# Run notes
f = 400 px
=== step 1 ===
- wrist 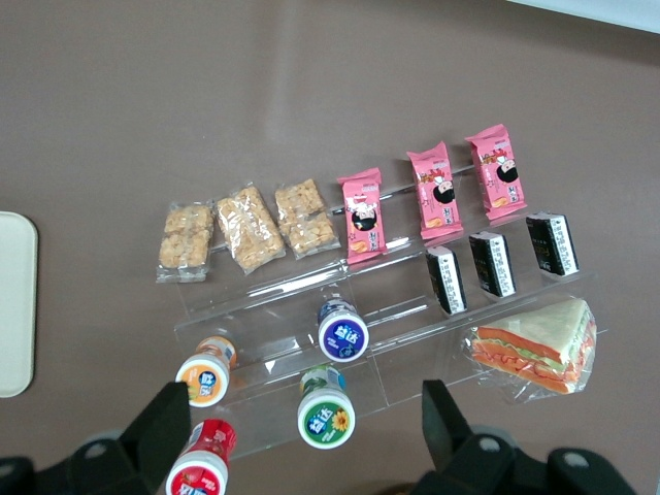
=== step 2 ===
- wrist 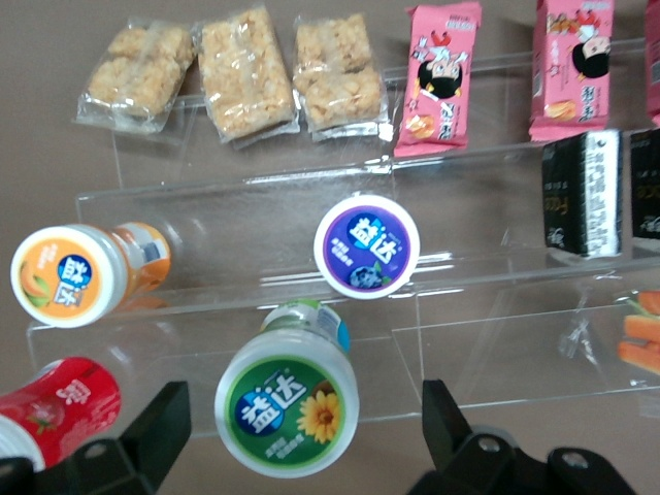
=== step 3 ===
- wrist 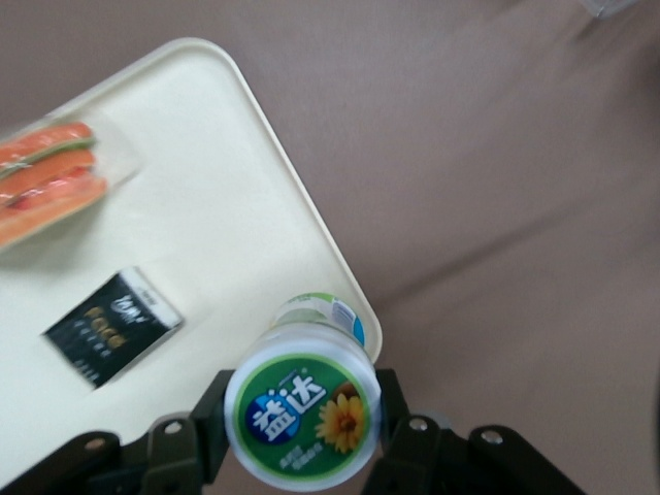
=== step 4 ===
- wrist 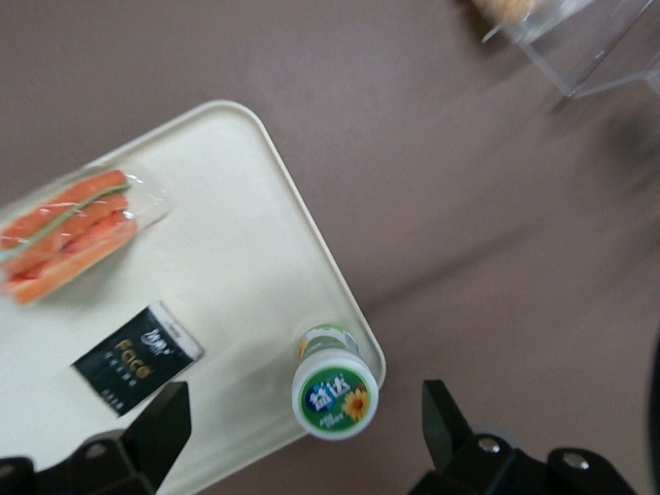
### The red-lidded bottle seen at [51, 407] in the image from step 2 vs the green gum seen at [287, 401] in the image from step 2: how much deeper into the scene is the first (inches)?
1.6 inches

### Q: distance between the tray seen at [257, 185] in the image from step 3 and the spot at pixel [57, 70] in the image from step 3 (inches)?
6.2 inches

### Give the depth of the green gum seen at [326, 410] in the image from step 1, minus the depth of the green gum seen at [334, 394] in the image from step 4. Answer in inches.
6.4 inches

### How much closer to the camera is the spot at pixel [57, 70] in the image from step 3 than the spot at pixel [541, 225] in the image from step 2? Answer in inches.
3.8 inches

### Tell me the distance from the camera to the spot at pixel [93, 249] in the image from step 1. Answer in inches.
22.4 inches

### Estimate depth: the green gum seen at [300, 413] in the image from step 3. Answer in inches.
5.2 inches

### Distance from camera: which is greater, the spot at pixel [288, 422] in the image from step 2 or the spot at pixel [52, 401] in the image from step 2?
the spot at pixel [52, 401] in the image from step 2

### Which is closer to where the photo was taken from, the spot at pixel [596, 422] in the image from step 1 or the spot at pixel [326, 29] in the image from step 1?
the spot at pixel [326, 29] in the image from step 1

